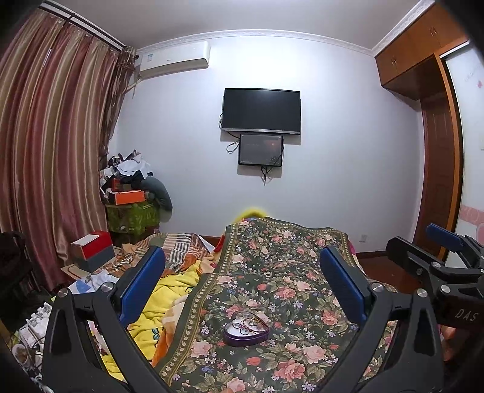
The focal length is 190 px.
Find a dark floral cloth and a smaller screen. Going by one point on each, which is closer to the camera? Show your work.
Dark floral cloth: at (281, 348), depth ~ 30.1 cm
Smaller screen: at (260, 150), depth ~ 166.1 cm
Compare the depths: 30.1 < 166.1
Closer: dark floral cloth
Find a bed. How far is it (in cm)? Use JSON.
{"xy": [272, 271], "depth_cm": 65.6}
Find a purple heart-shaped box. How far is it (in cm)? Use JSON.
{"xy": [245, 329], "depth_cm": 34.2}
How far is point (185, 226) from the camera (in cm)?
192.3
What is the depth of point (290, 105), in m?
1.58
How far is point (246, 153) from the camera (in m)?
1.68
